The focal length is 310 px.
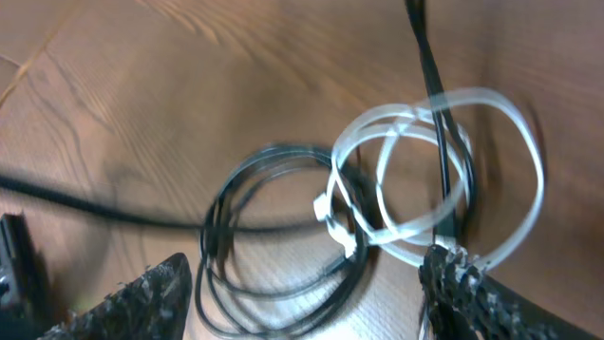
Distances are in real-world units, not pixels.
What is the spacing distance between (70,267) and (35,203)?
16.6cm

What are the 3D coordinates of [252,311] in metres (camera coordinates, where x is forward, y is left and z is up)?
(0.252, 0.041, -0.116)

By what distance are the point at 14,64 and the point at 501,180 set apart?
0.900 m

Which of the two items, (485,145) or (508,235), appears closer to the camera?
(508,235)

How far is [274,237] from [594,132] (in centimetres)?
23.1

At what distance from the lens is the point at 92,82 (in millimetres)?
509

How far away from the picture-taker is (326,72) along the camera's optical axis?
296 mm

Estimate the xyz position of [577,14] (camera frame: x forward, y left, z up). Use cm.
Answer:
(21.5, -19.2, 10.8)

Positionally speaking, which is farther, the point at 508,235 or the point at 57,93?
the point at 57,93

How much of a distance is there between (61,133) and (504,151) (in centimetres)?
61.4

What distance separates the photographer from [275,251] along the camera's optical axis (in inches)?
10.23

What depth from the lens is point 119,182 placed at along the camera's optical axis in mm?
388

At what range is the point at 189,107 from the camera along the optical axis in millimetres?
372

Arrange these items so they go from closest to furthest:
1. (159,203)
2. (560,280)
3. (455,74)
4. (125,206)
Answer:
(560,280), (455,74), (159,203), (125,206)

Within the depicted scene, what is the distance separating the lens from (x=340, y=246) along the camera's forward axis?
0.237 m

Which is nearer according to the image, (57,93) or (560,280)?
(560,280)

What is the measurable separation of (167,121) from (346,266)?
28.5cm

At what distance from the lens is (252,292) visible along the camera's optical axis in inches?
10.10

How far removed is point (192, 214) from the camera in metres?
0.315

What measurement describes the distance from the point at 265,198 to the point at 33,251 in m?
0.385

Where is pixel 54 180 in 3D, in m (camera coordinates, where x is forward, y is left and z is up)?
(0.462, 0.378, -0.017)

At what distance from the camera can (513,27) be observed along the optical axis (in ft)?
0.760

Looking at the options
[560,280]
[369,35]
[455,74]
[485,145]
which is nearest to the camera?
[560,280]
